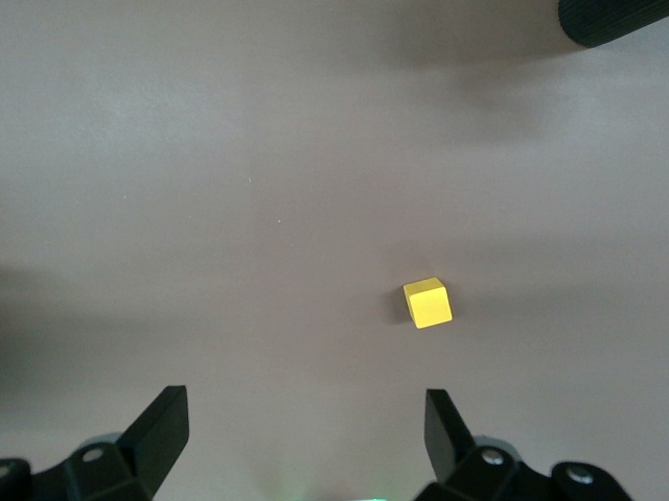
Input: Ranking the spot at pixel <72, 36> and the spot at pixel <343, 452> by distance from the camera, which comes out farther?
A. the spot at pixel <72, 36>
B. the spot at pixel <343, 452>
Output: B. the spot at pixel <343, 452>
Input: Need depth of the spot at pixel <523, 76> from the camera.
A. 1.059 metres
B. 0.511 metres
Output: B. 0.511 metres
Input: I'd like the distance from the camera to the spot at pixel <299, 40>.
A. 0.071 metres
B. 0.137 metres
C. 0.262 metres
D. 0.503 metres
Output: D. 0.503 metres
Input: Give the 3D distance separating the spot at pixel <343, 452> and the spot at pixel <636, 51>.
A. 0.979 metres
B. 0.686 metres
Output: B. 0.686 metres
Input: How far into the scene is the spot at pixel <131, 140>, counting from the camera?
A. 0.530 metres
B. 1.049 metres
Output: A. 0.530 metres
